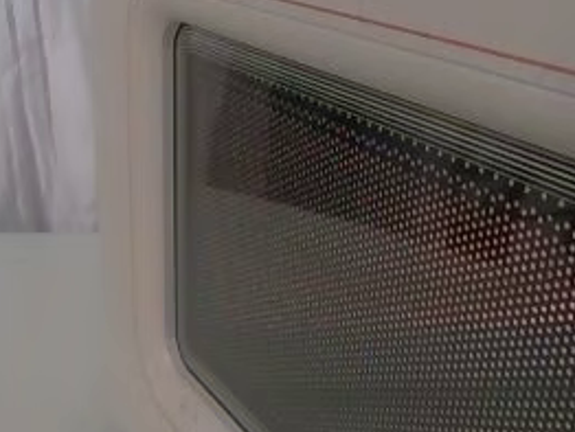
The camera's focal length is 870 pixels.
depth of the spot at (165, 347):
326 mm
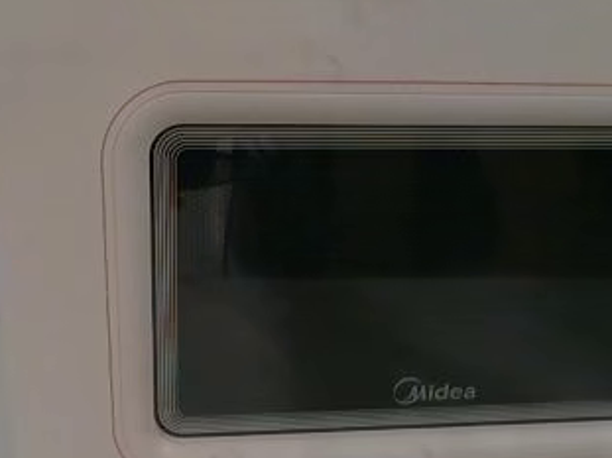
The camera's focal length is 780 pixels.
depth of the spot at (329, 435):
314 mm
